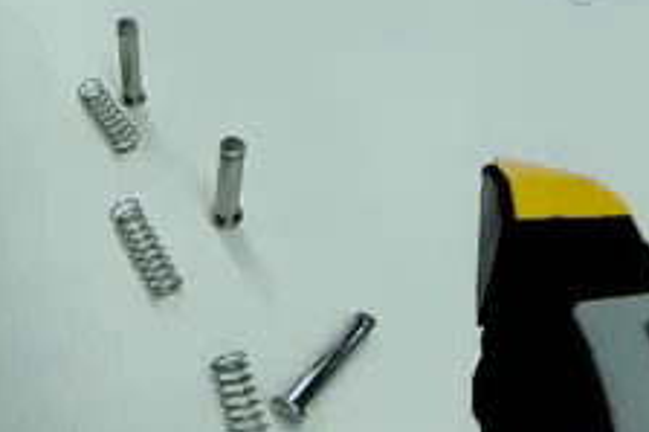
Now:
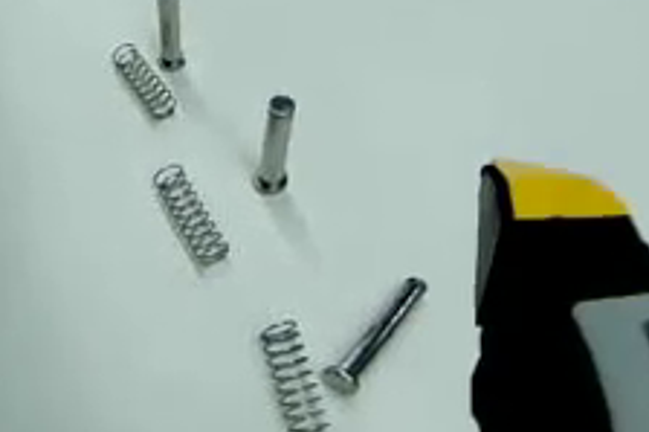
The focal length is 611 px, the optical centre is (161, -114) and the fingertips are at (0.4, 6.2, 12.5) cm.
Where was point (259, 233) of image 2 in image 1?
[213, 266]
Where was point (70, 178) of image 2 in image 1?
[34, 208]
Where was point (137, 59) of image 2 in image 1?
[102, 93]
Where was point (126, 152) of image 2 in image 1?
[89, 182]
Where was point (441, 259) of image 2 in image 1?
[393, 292]
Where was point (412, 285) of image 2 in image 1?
[361, 319]
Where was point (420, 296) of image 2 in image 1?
[369, 330]
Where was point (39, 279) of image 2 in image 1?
[2, 305]
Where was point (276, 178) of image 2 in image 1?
[230, 213]
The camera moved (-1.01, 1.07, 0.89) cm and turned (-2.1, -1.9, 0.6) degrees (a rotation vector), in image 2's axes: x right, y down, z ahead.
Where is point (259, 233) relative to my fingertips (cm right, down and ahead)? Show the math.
Same point in image 1: (213, 266)
Lens distortion: too large to triangulate
Depth by eye ≈ 24.2 cm
Right of the camera ≈ 4.4 cm
Down from the camera ≈ 15.7 cm
Offset = (right, down, depth) - fingertips = (4.4, 15.7, 24.2) - (0.4, 6.2, 12.5) = (4.0, 9.5, 11.7) cm
Would the fingertips close on that exact spot? no
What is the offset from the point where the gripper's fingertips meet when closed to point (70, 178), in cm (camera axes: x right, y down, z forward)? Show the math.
Same point in image 1: (34, 208)
Lens distortion: too large to triangulate
Depth by eye ≈ 27.6 cm
Right of the camera ≈ -4.5 cm
Down from the camera ≈ 14.4 cm
Offset = (right, down, depth) - fingertips = (-4.5, 14.4, 27.6) - (0.4, 6.2, 12.5) = (-4.9, 8.2, 15.1) cm
Would the fingertips close on that exact spot? no
